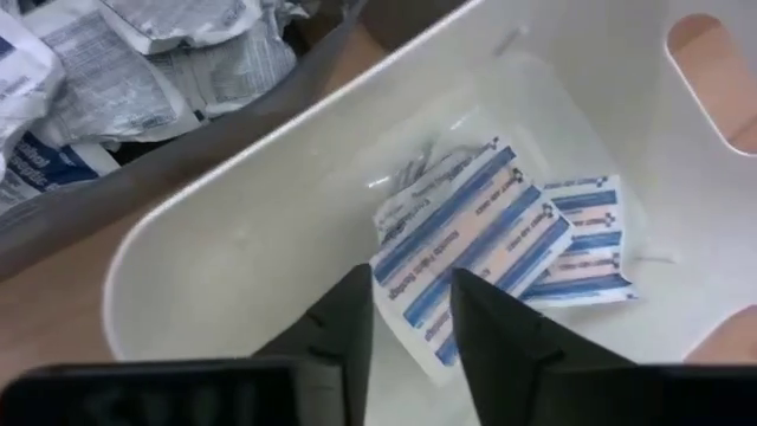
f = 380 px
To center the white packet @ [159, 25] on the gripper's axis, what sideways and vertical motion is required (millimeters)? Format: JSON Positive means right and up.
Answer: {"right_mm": -88, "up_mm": 73}
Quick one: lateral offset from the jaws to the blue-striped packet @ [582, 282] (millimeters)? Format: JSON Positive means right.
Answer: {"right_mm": 76}
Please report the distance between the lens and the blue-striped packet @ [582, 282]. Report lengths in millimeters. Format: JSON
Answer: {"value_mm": 163}
